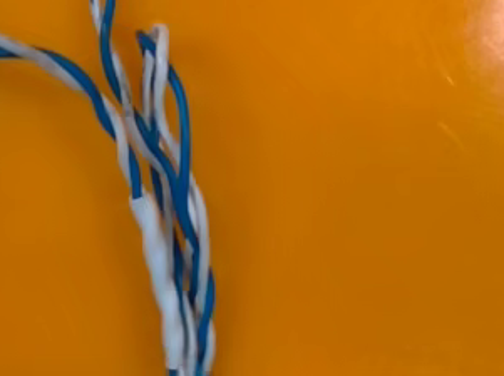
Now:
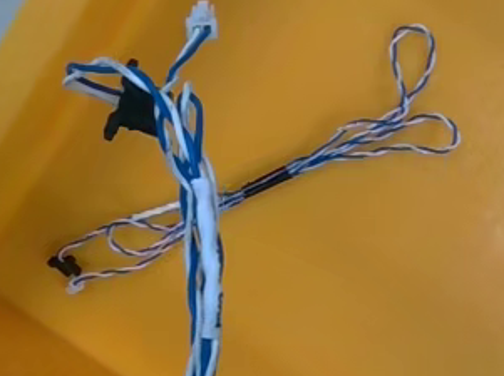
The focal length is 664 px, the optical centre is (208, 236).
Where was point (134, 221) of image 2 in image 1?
out of view
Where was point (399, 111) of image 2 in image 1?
out of view
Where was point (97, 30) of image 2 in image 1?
out of view
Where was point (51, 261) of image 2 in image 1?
out of view
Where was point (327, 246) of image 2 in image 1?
out of view
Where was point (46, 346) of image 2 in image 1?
out of view
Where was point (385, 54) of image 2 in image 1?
out of view
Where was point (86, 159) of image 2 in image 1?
out of view
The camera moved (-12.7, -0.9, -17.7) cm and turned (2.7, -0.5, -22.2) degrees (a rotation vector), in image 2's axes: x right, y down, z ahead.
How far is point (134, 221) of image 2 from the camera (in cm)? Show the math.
Same point in image 1: out of view, so can't triangulate
Depth ≈ 26.7 cm
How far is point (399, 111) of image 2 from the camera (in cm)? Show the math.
Same point in image 1: out of view, so can't triangulate
Depth ≈ 24.8 cm
